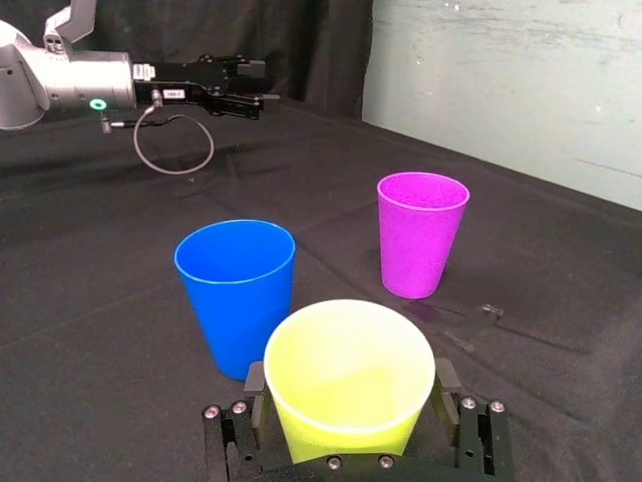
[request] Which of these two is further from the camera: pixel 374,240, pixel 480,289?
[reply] pixel 374,240
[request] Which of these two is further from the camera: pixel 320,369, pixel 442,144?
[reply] pixel 442,144
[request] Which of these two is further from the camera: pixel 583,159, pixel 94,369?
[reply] pixel 583,159
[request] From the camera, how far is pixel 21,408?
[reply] 0.221 m
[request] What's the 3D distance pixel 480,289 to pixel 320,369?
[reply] 0.184 m
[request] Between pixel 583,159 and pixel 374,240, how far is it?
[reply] 0.533 m
